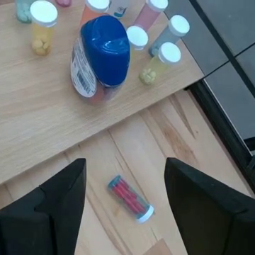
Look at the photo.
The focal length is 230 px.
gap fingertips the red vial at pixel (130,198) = 0.20 m.
